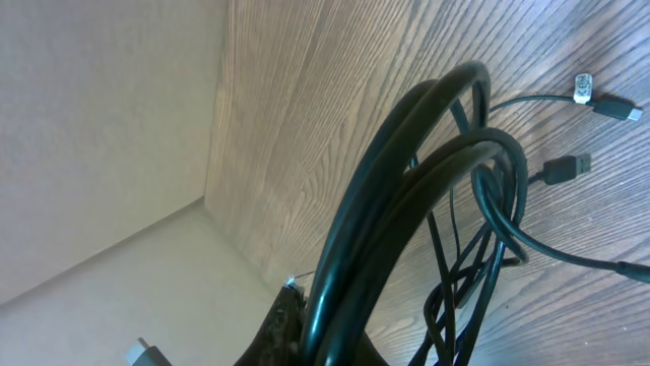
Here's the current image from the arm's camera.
Seen from the camera, point (308, 337) lies at a depth of 6 centimeters.
The z-distance from the camera to point (88, 192) is 61 centimeters.
The camera is separated from point (19, 48) by 35 centimeters.
